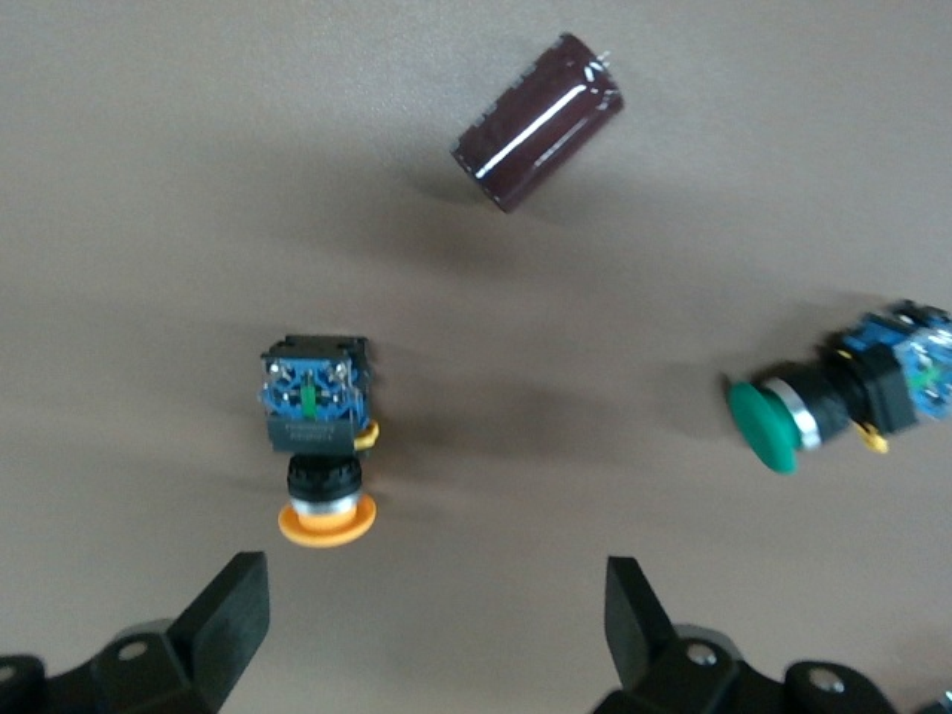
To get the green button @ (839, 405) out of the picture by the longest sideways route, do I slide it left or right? Left.
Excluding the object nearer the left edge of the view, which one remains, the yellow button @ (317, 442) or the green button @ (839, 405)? The green button.
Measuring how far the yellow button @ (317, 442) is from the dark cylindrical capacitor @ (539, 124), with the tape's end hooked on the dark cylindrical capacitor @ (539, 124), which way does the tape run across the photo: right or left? Left.
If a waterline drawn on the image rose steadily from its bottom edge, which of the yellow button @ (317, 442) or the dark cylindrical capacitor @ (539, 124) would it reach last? The dark cylindrical capacitor.
